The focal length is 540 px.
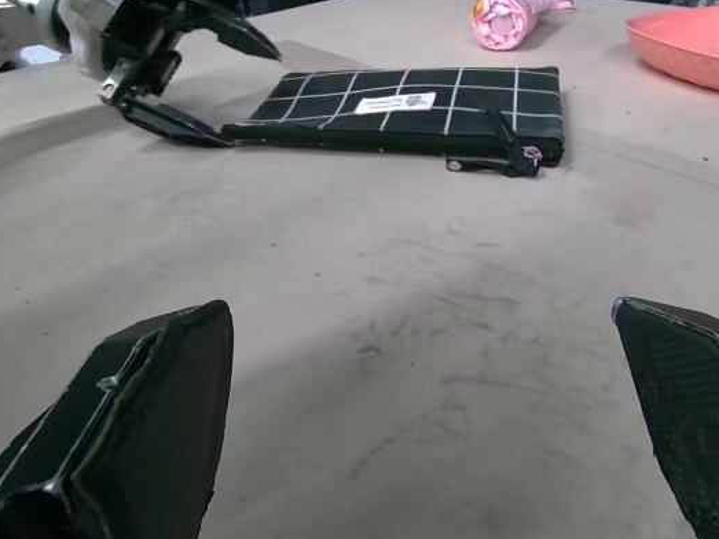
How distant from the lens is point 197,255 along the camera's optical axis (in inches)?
10.43

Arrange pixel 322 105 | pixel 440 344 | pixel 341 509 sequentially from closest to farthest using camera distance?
pixel 341 509 → pixel 440 344 → pixel 322 105

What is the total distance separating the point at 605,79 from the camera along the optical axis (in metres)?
0.397

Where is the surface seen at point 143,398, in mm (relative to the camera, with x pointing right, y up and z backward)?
(-26, -16, -66)

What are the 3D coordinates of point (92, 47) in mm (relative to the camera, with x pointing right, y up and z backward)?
(-166, 138, -332)

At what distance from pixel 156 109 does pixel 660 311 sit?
33.8 centimetres

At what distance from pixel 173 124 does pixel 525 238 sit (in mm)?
241

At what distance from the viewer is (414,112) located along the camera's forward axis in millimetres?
339

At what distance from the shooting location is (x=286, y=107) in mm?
380

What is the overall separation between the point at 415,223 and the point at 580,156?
11.3 centimetres

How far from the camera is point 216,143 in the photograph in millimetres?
361

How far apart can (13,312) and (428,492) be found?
202 mm

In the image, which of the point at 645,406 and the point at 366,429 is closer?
the point at 645,406

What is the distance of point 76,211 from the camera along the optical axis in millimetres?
315

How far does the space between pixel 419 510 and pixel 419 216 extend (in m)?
0.153

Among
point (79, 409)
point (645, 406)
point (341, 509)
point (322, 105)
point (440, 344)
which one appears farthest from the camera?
point (322, 105)

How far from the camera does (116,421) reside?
0.201 ft

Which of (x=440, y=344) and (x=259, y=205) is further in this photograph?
(x=259, y=205)

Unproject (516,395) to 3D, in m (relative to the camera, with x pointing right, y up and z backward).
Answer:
(0.050, -0.040, -0.174)

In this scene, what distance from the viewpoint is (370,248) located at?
0.251 metres

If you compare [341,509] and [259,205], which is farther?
[259,205]

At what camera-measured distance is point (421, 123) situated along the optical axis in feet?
1.074

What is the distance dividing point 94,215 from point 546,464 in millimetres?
271
